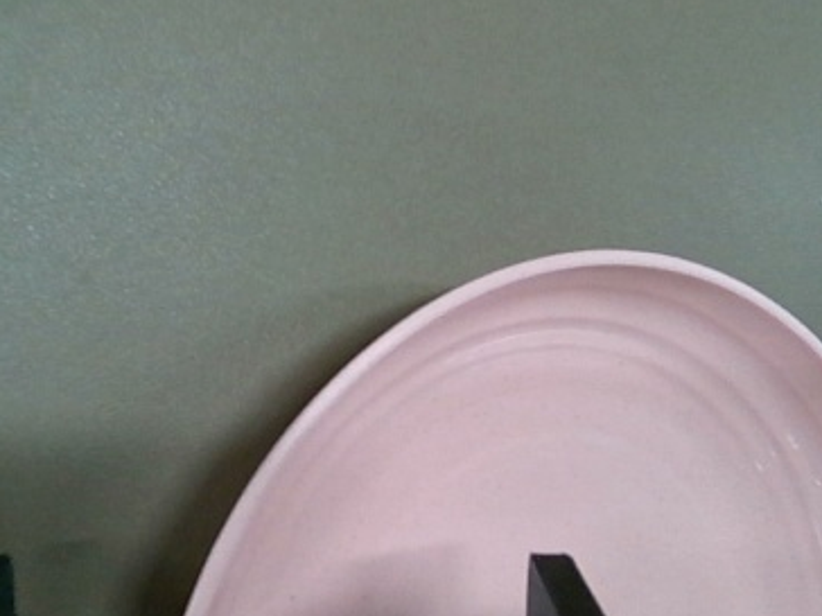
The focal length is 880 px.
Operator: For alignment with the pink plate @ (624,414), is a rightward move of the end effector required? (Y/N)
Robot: Y
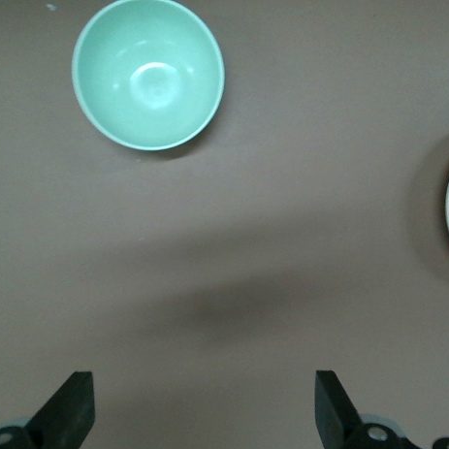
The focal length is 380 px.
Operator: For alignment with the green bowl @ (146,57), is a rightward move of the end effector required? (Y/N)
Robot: N
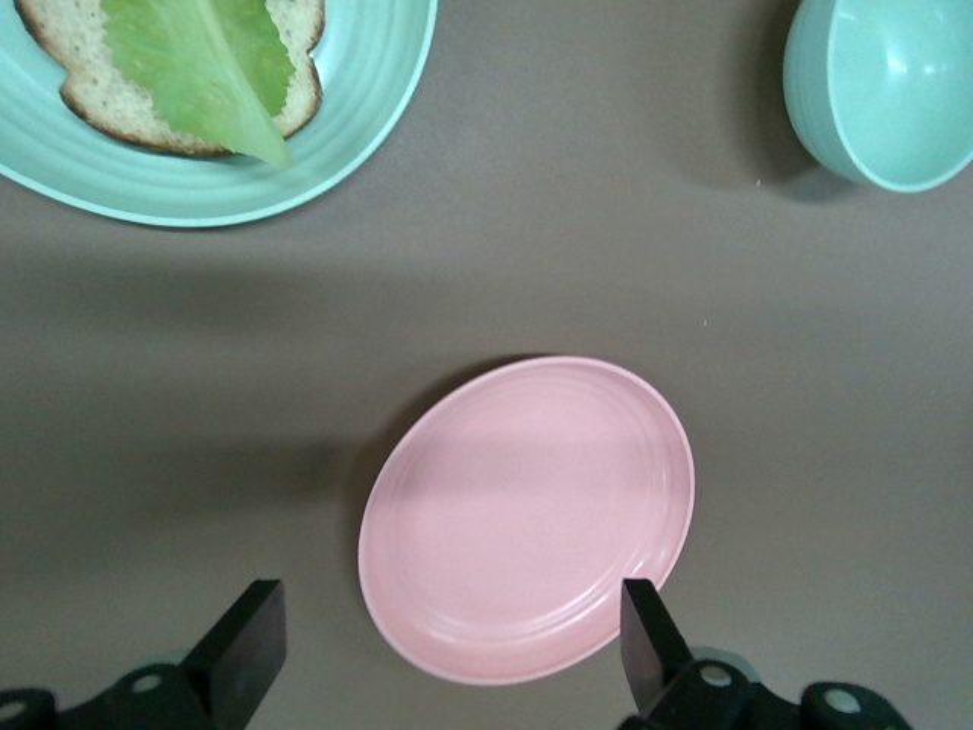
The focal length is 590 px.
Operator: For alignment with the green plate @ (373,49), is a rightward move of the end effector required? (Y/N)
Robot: N
